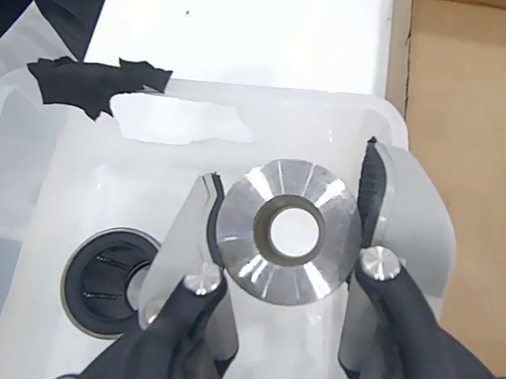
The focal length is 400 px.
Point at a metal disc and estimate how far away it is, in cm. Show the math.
Location: (283, 184)
Edge pixels: (288, 159), (288, 304)
Apparent size = 304 - 159 = 145 px
True size ≈ 4.1 cm
Distance from the camera = focal length * true size / apparent size = 400 * 4.1 / 145 = 11.3 cm
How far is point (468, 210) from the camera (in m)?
0.282
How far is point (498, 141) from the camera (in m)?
0.300
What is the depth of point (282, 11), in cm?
32.9
